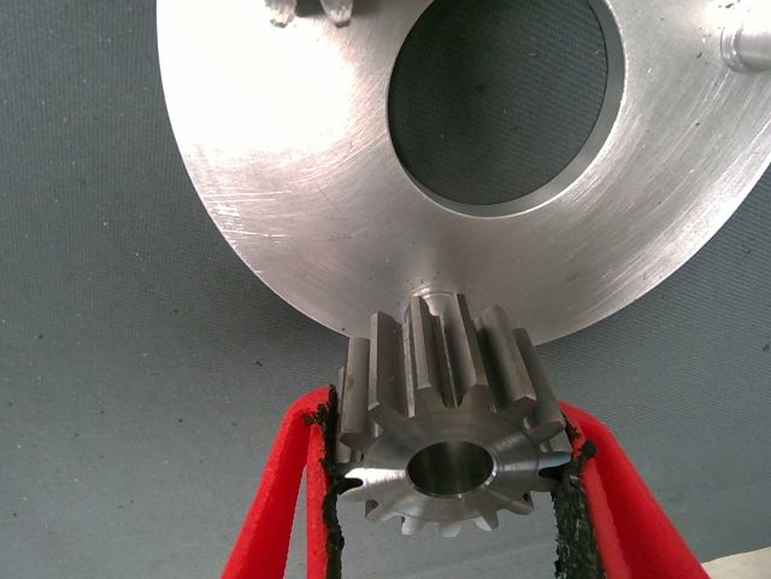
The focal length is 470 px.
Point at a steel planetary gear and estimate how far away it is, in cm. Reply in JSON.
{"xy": [451, 433], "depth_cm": 7.6}
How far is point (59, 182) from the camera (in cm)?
10.3
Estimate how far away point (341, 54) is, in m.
0.092
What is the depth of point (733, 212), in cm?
12.5
